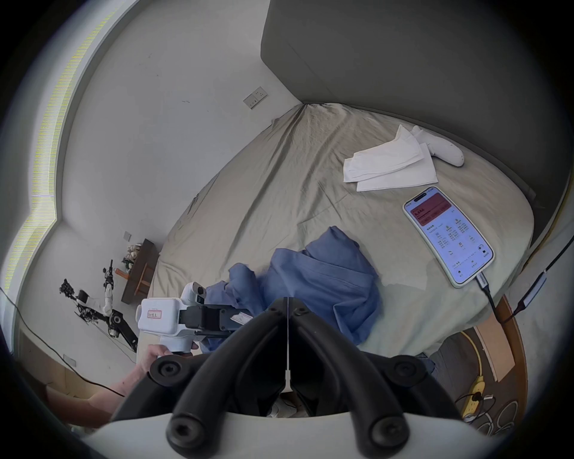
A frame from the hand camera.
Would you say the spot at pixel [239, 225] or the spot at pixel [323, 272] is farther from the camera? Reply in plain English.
Of the pair the spot at pixel [239, 225] and the spot at pixel [323, 272], the one farther out is the spot at pixel [239, 225].
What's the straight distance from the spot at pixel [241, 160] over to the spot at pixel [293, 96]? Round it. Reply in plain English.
The spot at pixel [241, 160] and the spot at pixel [293, 96] sit about 27 inches from each other.
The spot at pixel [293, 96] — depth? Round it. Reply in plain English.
The spot at pixel [293, 96] has a depth from the camera of 43 inches.
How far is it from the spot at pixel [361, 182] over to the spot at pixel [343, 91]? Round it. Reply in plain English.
The Euclidean distance from the spot at pixel [361, 182] to the spot at pixel [343, 91] measures 16 inches.
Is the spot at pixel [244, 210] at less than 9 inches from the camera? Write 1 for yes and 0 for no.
0
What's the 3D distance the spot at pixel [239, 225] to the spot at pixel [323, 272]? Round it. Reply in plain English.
distance from the spot at pixel [239, 225] to the spot at pixel [323, 272] is roughly 15 inches
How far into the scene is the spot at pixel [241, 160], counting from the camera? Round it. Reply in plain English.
The spot at pixel [241, 160] has a depth from the camera of 42 inches.
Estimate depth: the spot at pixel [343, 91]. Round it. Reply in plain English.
The spot at pixel [343, 91] sits 17 inches from the camera.
